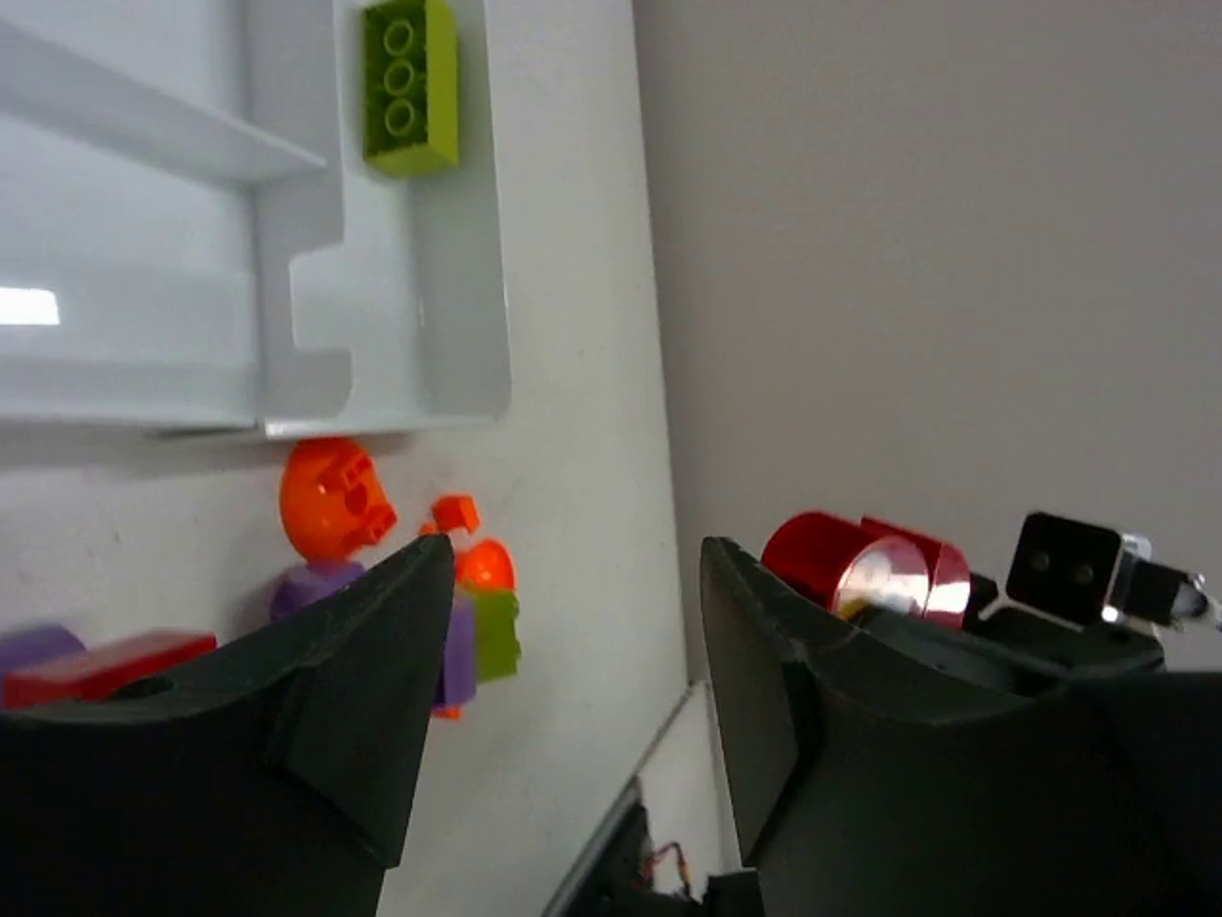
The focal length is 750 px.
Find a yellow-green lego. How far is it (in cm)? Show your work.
Location: (409, 33)
Edge pixels: (366, 89), (458, 87)
Span in the image = √((458 − 366)² + (89 − 87)²) = 92 px
Physical span ≈ 3.6 cm
Distance from the camera = focal length × physical span / span in the image = 750 × 3.6 / 92 = 29.3 cm
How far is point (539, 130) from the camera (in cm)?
44.8
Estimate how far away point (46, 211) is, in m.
0.182
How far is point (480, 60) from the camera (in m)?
0.304
